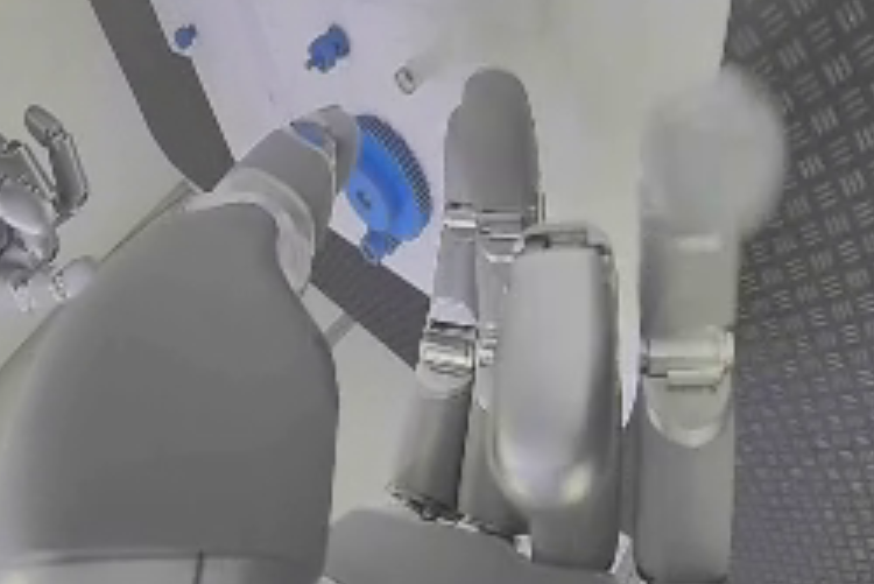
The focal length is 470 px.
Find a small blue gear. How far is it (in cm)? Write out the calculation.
Location: (389, 197)
Edges: (388, 124), (388, 257)
Apparent span = 257 - 124 = 133 px
Physical span: about 6.7 cm
Depth = focal length * physical span / apparent span = 470 * 6.7 / 133 = 23.7 cm
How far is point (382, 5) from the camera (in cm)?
17.8
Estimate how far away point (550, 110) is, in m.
0.152
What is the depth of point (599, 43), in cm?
12.5
